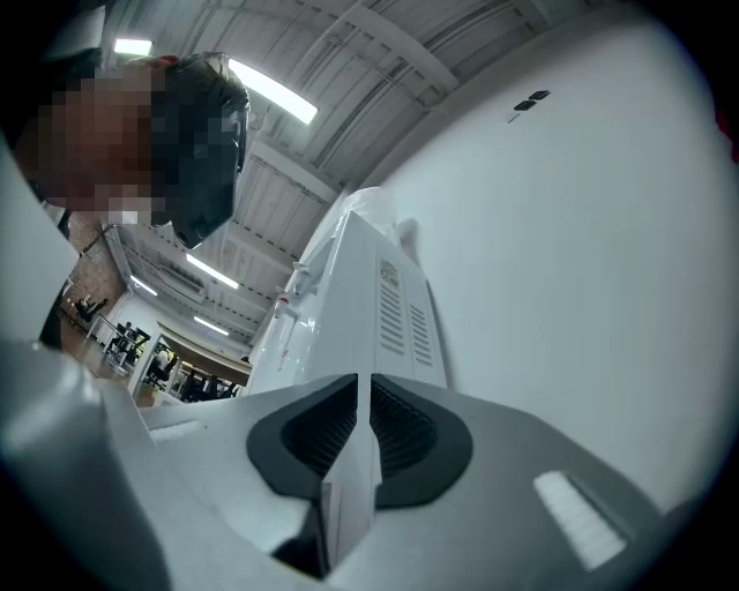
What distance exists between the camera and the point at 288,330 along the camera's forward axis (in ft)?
1.180

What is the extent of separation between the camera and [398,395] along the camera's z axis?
79 millimetres

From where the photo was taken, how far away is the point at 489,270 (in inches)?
13.09

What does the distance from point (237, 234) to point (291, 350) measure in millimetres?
3104

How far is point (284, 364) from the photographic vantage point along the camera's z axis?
284mm

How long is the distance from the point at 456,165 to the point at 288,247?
2.843 m

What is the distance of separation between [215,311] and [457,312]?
5.590 m

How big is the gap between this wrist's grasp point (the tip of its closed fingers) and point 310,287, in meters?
0.219

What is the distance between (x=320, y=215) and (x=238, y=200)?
1362 mm

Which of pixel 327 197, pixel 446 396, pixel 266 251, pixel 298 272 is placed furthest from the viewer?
pixel 266 251

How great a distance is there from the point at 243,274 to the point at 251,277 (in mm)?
194

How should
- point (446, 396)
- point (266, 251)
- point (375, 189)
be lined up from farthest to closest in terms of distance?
point (266, 251) > point (375, 189) > point (446, 396)

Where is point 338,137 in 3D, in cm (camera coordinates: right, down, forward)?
(-32.6, -182.6, 165.1)

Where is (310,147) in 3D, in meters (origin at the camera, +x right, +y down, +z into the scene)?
(-0.690, -1.775, 1.713)

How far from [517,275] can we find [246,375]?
1.597m

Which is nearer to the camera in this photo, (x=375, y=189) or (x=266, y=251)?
(x=375, y=189)

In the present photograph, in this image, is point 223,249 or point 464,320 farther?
point 223,249

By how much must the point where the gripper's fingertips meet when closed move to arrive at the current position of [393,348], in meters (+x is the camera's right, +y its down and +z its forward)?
(0.044, 0.024, 0.125)

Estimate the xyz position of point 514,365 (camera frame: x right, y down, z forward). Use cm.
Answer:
(23.3, 11.6, 21.5)

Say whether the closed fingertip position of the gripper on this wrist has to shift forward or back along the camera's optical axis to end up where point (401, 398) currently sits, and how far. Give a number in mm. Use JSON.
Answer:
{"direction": "back", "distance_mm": 30}

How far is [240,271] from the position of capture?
3175 mm

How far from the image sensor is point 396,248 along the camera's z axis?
42.1cm

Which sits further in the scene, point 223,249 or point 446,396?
point 223,249

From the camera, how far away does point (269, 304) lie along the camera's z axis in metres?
3.813

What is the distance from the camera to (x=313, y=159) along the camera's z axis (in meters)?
1.834

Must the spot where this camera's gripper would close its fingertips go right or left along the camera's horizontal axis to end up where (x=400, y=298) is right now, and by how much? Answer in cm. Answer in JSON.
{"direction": "right", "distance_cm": 6.7}

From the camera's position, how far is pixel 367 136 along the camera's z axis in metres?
1.642
